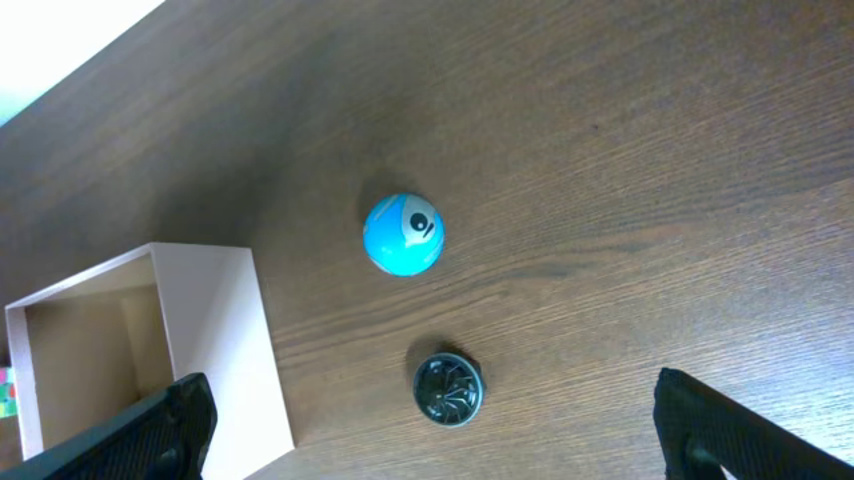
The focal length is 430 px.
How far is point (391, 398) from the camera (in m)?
0.353
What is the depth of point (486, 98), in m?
0.341
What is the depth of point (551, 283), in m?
0.314
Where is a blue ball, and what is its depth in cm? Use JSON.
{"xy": [404, 227], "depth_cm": 29.7}
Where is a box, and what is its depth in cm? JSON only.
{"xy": [75, 340], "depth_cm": 41.9}
